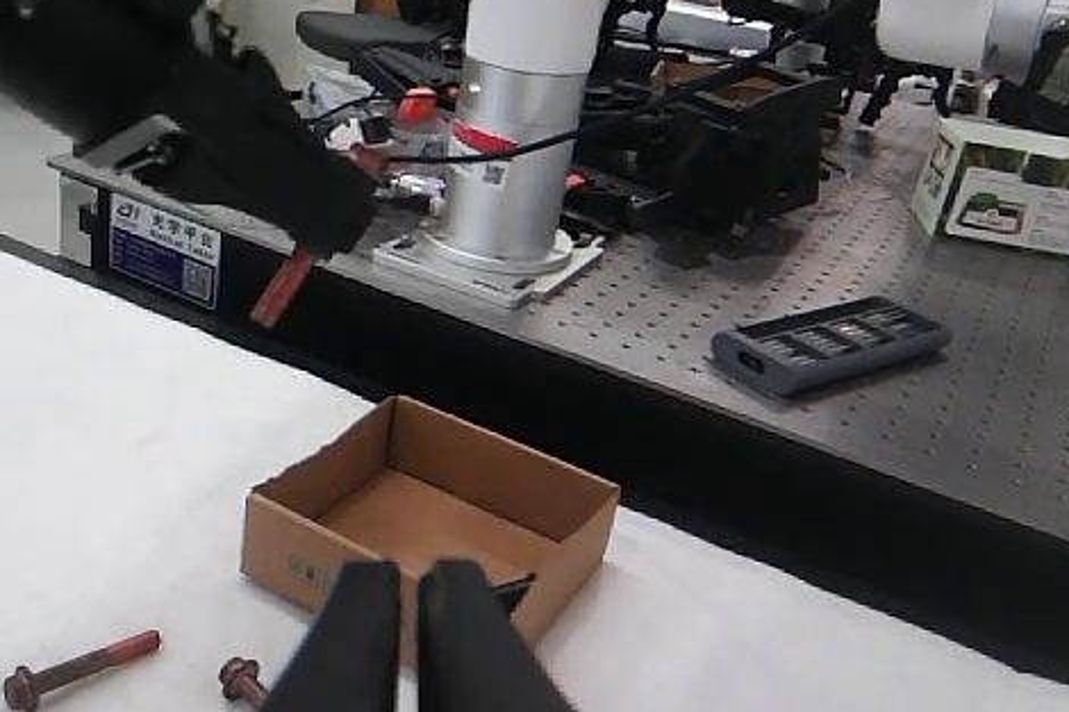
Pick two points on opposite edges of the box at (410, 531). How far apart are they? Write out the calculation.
Actual size ≈ 17.2 cm
Opposite edges: (279, 476), (572, 600)
Size in pixels = √((572 − 279)² + (600 − 476)²) = 318 px
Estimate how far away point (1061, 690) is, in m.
0.59
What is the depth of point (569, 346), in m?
0.74
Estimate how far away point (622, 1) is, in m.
1.32
